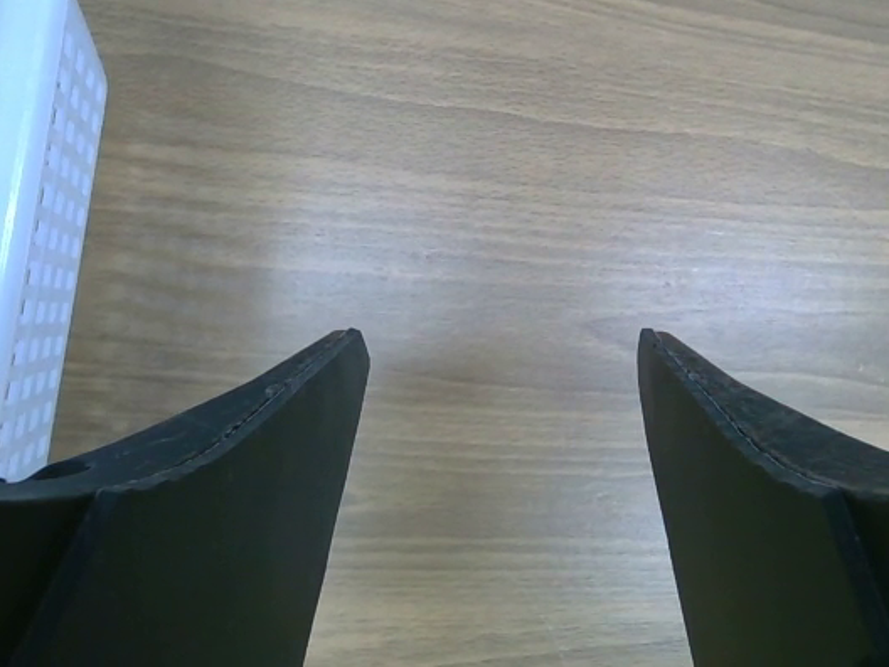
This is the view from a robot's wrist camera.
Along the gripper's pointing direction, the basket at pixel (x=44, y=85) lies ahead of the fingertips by 0.034 m.
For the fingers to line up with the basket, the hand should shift 0.094 m to the left.
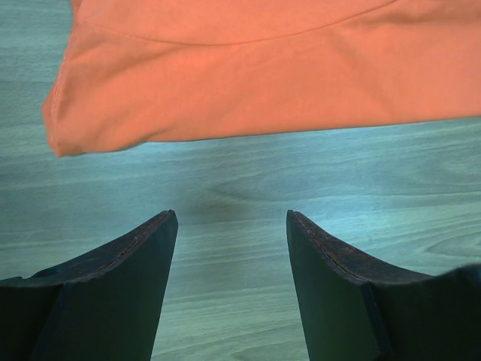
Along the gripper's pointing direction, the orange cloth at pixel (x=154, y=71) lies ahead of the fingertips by 0.089 m.
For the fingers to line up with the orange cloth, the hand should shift 0.049 m to the left.
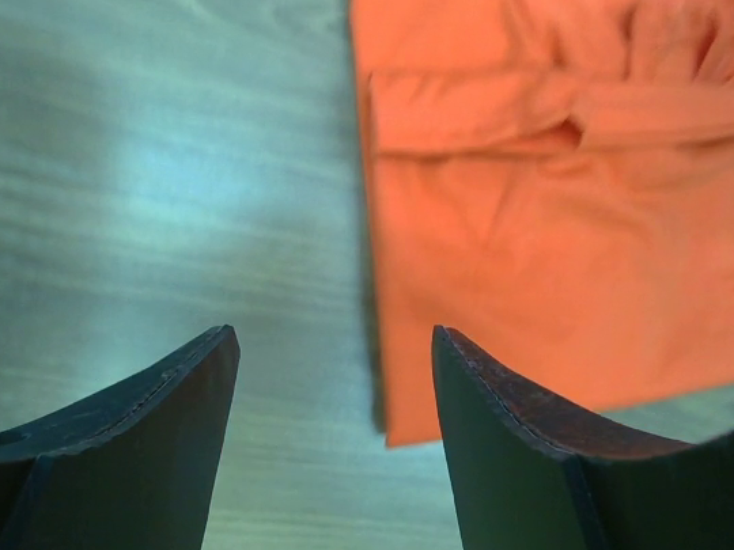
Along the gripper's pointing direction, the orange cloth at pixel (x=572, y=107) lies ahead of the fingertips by 0.129 m.
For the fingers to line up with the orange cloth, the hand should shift 0.105 m to the right.
